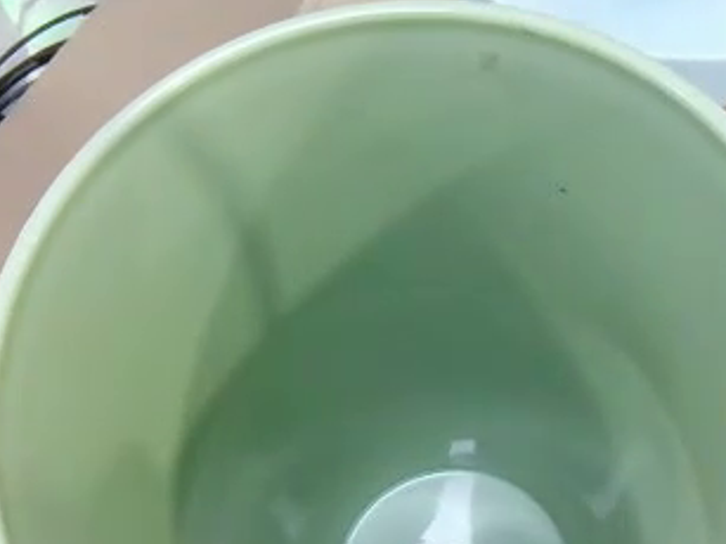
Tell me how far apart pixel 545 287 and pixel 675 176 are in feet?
0.120

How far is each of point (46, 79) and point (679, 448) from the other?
1.272 feet

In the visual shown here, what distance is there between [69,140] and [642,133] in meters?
0.351

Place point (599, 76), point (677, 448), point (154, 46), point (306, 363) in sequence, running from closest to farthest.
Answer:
point (599, 76) → point (677, 448) → point (306, 363) → point (154, 46)

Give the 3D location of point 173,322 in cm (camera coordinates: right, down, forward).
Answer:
(-2.6, 0.7, 11.5)

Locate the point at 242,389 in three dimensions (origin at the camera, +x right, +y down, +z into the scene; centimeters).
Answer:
(-1.9, 1.8, 13.3)

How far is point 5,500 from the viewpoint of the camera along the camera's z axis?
81mm

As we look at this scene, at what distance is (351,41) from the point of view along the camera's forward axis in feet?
0.331

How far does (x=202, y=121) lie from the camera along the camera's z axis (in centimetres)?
10.2

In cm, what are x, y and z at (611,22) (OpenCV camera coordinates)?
(6.8, -7.0, 22.4)

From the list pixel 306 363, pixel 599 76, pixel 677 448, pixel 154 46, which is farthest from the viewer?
pixel 154 46

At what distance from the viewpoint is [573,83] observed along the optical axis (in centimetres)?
9.8

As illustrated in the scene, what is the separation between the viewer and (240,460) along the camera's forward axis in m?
0.139

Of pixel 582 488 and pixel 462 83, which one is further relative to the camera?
pixel 582 488

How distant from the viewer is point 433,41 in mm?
101

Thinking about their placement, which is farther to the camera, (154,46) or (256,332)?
(154,46)

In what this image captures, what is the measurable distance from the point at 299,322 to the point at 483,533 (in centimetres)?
6.7

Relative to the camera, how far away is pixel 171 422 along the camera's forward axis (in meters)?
0.121

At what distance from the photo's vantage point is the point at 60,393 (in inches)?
3.82

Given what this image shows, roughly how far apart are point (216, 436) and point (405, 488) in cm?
5.7

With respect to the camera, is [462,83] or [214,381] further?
[214,381]

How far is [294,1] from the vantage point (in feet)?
1.436

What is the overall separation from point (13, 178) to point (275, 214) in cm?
31.5
